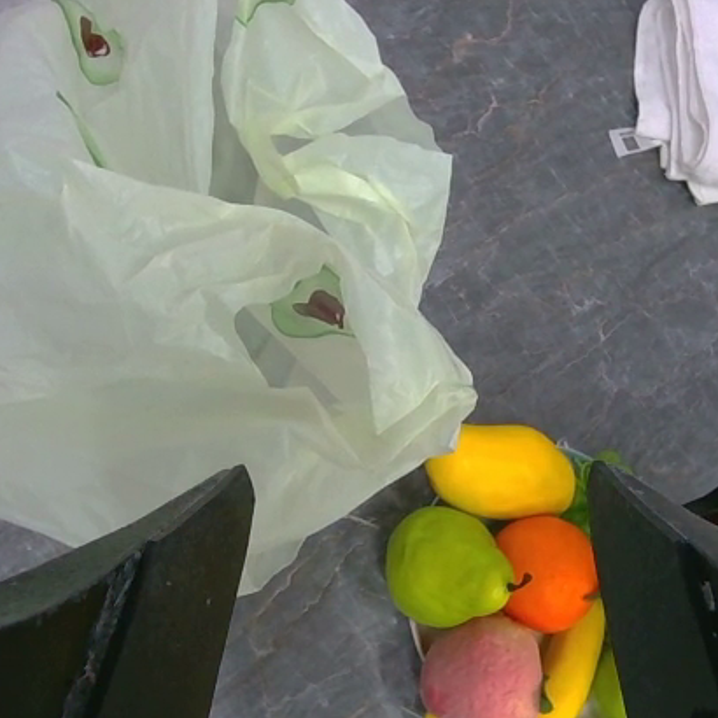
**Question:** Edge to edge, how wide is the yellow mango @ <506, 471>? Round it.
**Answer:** My estimate is 6 cm.

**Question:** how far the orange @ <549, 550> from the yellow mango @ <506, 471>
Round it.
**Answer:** ~6 cm

